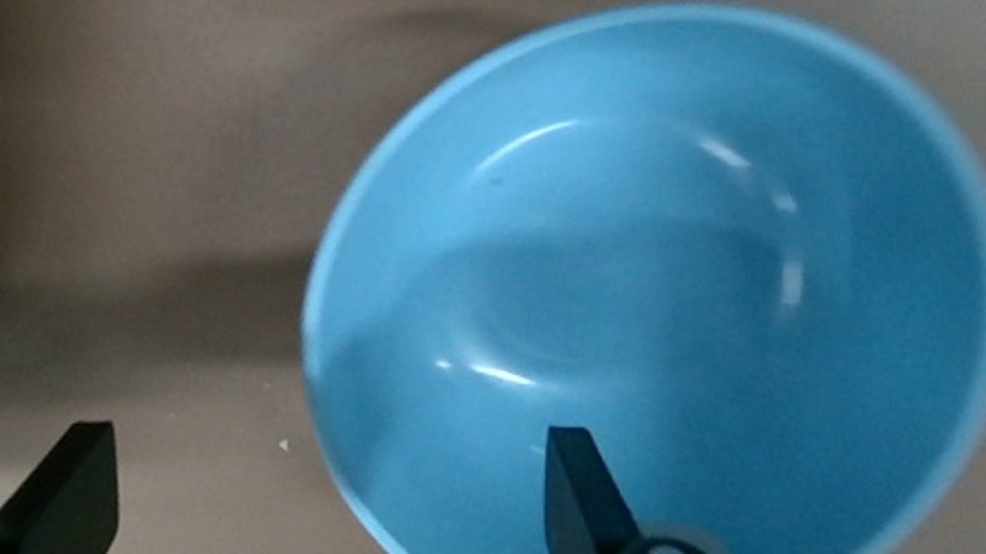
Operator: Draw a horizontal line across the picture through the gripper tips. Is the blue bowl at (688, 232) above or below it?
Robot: Above.
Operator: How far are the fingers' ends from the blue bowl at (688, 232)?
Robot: 4.2 inches.
